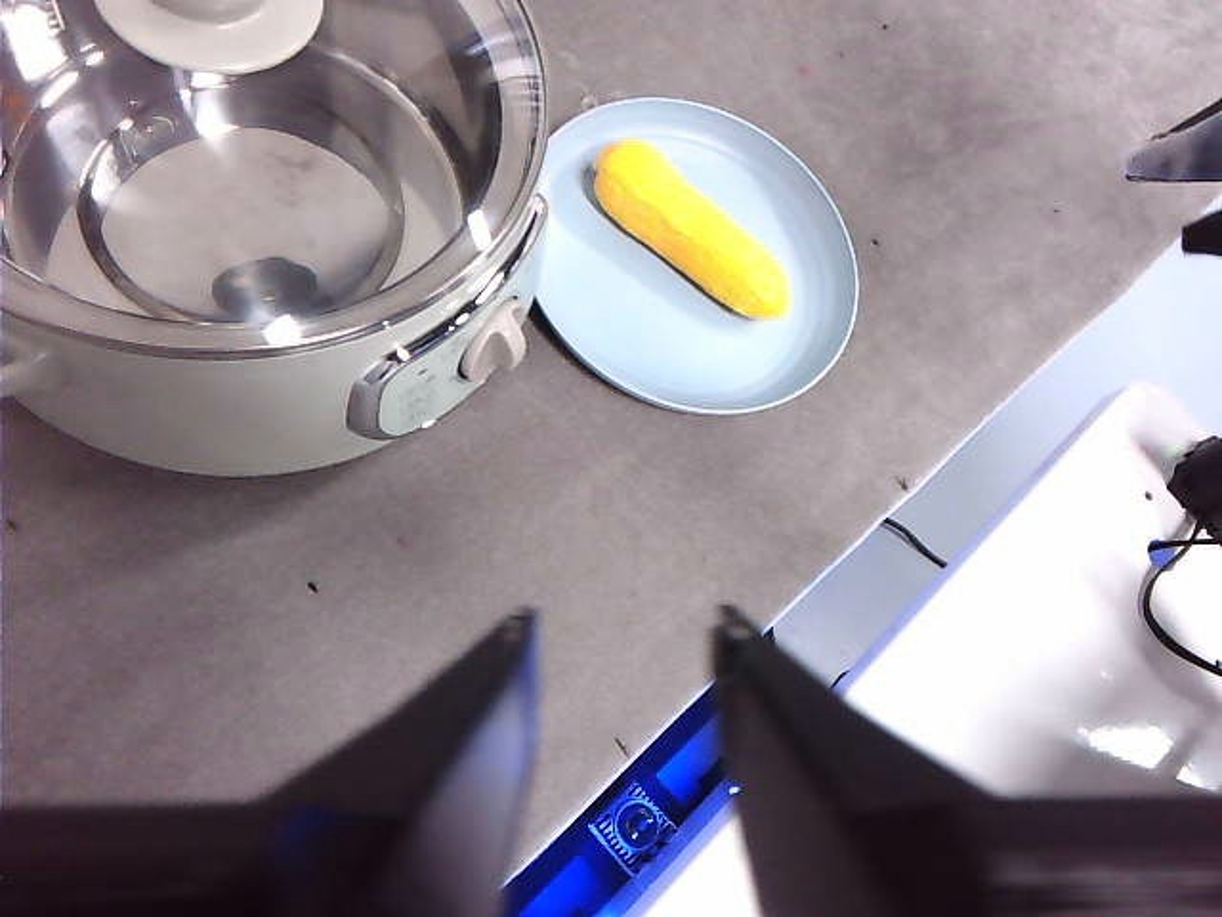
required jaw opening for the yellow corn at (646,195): 1.6 in
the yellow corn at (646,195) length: 5.3 in
